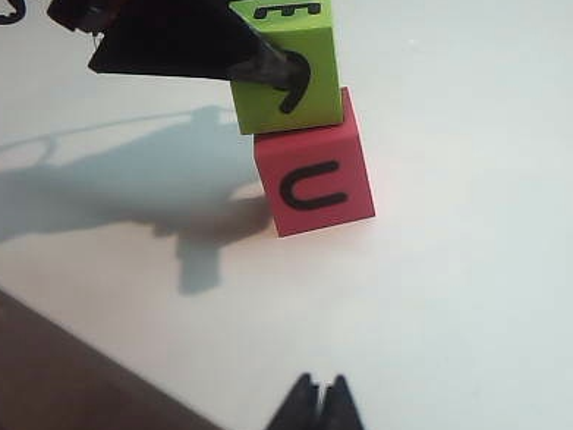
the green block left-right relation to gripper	left
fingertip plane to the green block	21.9 cm
